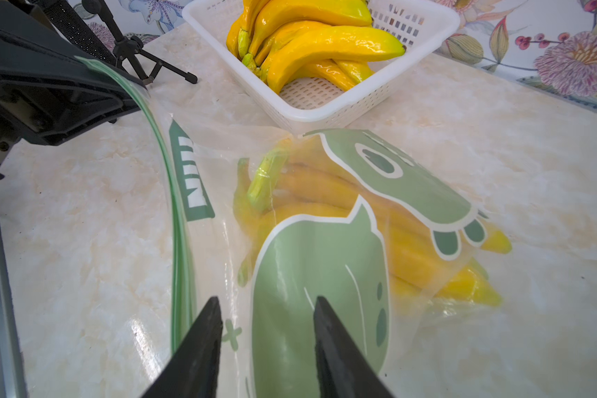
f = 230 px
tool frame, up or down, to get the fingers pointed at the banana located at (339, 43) up
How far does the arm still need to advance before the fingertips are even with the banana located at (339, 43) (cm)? 26.0 centimeters
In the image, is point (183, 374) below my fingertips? yes
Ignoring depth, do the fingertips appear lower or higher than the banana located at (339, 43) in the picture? lower
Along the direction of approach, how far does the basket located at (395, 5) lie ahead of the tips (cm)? 33.8 centimeters
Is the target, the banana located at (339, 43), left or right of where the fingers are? right
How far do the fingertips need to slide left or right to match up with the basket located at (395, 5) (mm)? right: 174 millimeters
